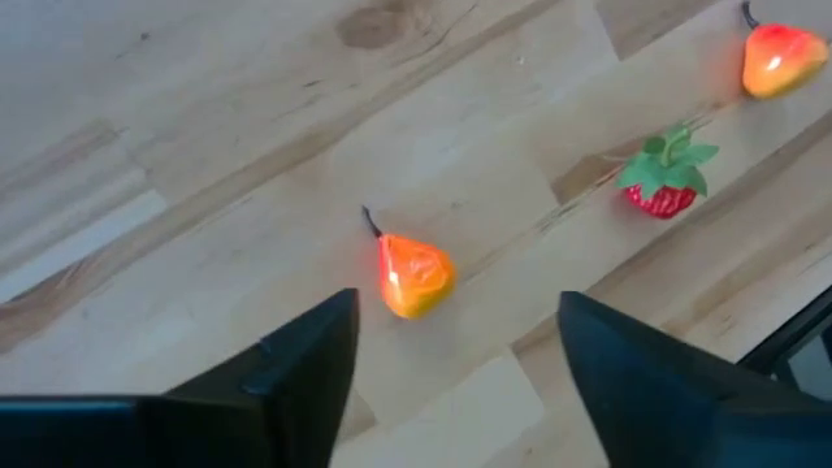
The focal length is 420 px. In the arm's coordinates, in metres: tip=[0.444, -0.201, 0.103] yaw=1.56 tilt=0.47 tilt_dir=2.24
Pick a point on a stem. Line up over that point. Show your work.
Stem: at (372, 225)
Where the gripper would land: (389, 277)
Gap right in the image: about 0.000 m
Gap up in the image: about 0.020 m
Image right, in the arm's axes = (cos(yaw), sin(yaw)) = (cos(1.56), sin(1.56)) = (0.011, 1.000)
Image up, in the arm's axes = (-sin(yaw), cos(yaw)) = (-1.000, 0.011)
Move = gap right * image right + gap up * image up = 0.000 * (0.011, 1.000) + 0.020 * (-1.000, 0.011) = (-0.020, 0.000) m
New position = tip + move = (0.444, -0.201) + (-0.020, 0.000) = (0.424, -0.201) m
Length of the move = sqrt((-0.020)^2 + 0.000^2) = 0.02000 m
Lined up before moving (within 0.02 m)? 0.02000 >= 0.02, so no
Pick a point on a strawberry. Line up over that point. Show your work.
Strawberry: at (663, 182)
Where the gripper would land: (389, 277)
Gap right in the image: about 0.124 m
Gap up in the image: about 0.038 m
Image right, in the arm's axes = (cos(yaw), sin(yaw)) = (cos(1.56), sin(1.56)) = (0.011, 1.000)
Image up, in the arm's axes = (-sin(yaw), cos(yaw)) = (-1.000, 0.011)
Move = gap right * image right + gap up * image up = 0.124 * (0.011, 1.000) + 0.038 * (-1.000, 0.011) = (-0.037, 0.124) m
New position = tip + move = (0.444, -0.201) + (-0.037, 0.124) = (0.407, -0.077) m
Length of the move = sqrt((-0.037)^2 + 0.124^2) = 0.129 m
Lined up before moving (within 0.02 m)? 0.129 >= 0.02, so no
